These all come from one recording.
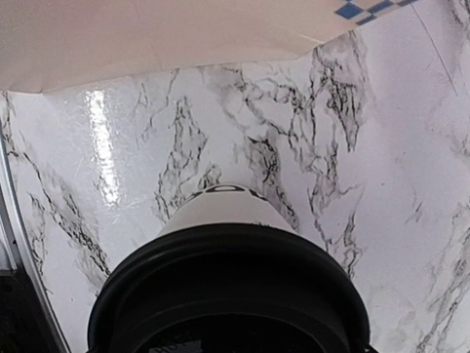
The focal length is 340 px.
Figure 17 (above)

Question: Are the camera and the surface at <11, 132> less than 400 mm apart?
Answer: Yes

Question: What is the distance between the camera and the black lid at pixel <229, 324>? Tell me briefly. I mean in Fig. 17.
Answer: Close to 77 mm.

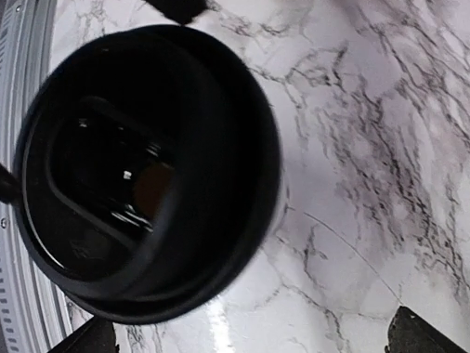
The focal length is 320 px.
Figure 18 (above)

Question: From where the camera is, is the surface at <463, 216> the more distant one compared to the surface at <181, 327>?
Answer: No

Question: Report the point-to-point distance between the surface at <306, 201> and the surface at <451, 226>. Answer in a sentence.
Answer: It comes to 86 mm.

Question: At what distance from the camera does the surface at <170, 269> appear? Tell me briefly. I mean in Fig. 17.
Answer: Depth: 85 mm.

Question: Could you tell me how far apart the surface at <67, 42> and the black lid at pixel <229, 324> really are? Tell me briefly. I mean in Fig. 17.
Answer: Around 122 mm.

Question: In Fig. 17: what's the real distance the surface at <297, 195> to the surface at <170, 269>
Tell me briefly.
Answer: Best guess: 124 mm.

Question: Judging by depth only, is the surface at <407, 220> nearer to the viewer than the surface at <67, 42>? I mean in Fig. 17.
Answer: No

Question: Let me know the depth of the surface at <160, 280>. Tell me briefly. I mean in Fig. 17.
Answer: 83 mm.

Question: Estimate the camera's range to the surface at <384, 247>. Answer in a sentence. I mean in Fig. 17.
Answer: It's roughly 206 mm from the lens.

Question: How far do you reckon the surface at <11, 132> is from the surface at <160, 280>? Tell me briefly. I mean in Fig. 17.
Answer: Roughly 164 mm.

